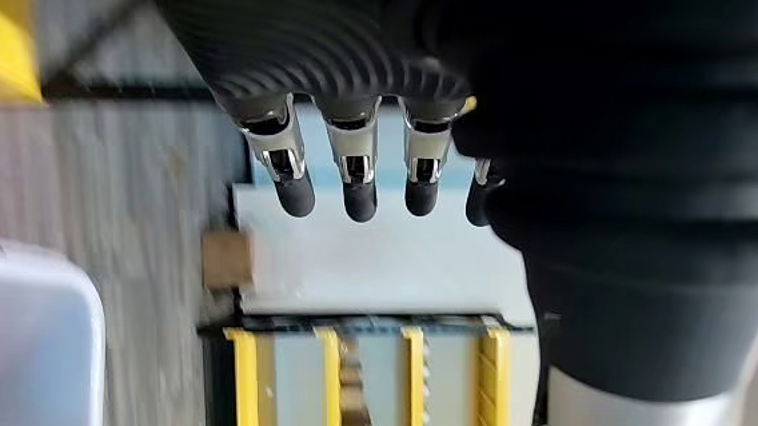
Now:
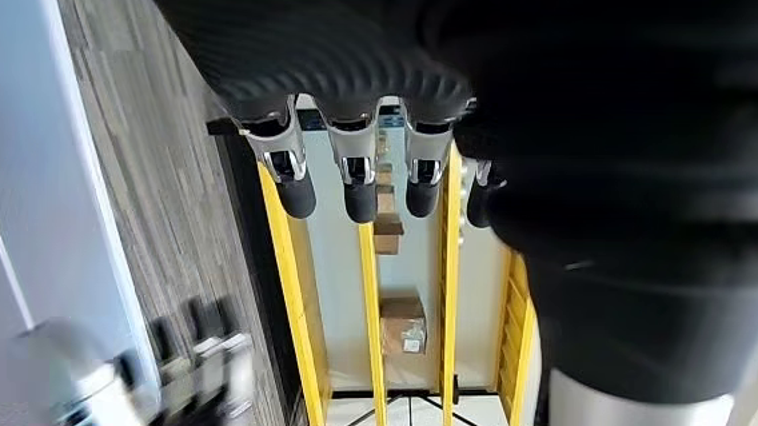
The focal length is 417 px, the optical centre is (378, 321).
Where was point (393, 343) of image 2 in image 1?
out of view
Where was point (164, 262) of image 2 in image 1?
out of view
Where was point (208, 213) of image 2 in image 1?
[180, 409]
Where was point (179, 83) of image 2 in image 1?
[179, 298]
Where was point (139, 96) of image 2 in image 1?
[140, 311]
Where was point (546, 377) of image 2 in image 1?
on the gripper
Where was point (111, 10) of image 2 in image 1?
[134, 246]
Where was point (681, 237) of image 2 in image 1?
on the gripper
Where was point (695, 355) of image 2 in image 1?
on the gripper
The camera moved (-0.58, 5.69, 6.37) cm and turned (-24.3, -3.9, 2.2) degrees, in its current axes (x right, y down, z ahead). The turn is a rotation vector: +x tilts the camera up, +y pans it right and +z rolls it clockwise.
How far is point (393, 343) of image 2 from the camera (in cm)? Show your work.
In image 1: out of view, so can't triangulate
Depth by eye ≈ 185.3 cm
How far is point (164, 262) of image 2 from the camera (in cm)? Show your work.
In image 1: out of view, so can't triangulate
Depth by eye ≈ 105.8 cm
